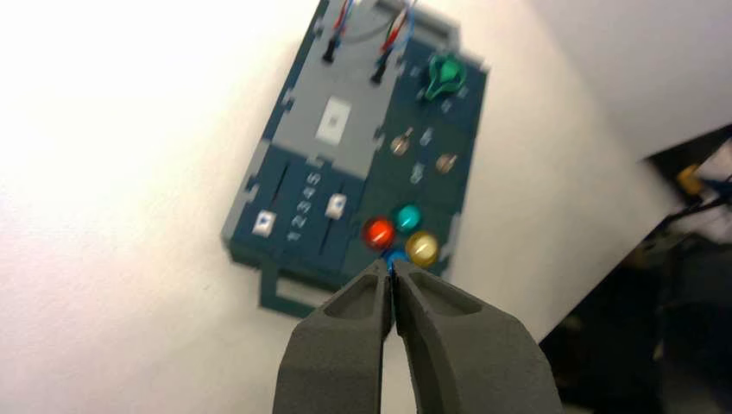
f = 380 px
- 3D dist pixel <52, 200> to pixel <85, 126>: 0.084 meters
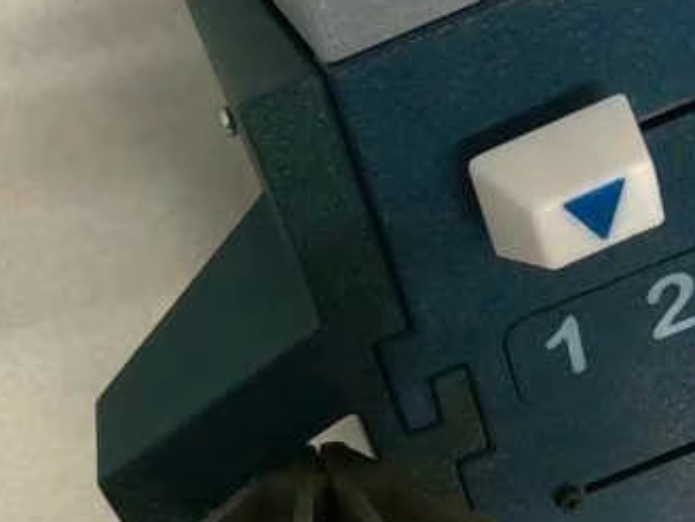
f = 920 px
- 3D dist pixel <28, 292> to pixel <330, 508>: 0.104 meters
